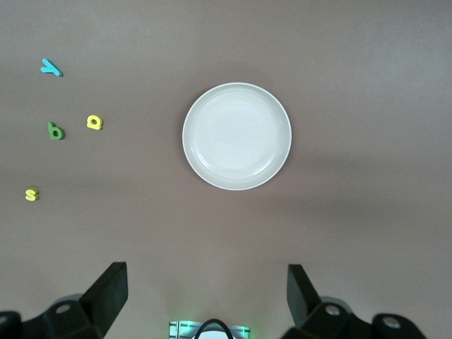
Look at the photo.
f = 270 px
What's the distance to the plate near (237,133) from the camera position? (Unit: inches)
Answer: around 20.2in
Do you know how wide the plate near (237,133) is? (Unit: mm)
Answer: around 198mm
